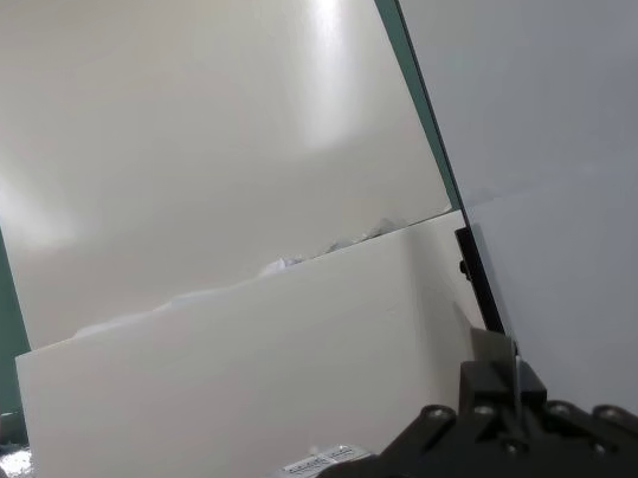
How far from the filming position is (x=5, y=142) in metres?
1.389

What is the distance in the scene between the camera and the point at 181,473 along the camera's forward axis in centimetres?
108.0

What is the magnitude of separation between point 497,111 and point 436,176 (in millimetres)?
432

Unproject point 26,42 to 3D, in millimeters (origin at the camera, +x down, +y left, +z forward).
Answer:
(-383, 569, 1419)

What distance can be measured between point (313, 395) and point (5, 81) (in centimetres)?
87.8

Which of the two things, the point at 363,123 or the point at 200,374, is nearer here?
the point at 200,374

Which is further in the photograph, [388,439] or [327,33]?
[327,33]

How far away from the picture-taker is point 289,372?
3.553ft

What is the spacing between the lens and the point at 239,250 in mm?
1260

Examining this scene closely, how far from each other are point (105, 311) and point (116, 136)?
1.075ft

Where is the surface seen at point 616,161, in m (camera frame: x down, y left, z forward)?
(-0.079, -0.303, 0.742)

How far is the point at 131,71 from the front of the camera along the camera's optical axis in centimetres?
136.8

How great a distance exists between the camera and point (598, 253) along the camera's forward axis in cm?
78.5

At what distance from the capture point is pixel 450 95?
79.3 centimetres

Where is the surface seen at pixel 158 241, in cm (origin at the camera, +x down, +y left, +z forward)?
(0.5, 29.0, 129.2)

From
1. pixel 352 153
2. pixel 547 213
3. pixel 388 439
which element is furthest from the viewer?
pixel 352 153

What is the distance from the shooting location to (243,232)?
1265mm

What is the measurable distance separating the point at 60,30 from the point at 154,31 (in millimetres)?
192

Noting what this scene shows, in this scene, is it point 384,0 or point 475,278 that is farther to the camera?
point 384,0

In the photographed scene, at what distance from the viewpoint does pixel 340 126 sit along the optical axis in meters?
1.273

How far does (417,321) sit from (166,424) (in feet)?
1.367

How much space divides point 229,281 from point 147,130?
33.2cm

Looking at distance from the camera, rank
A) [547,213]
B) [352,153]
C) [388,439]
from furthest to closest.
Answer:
[352,153] → [388,439] → [547,213]
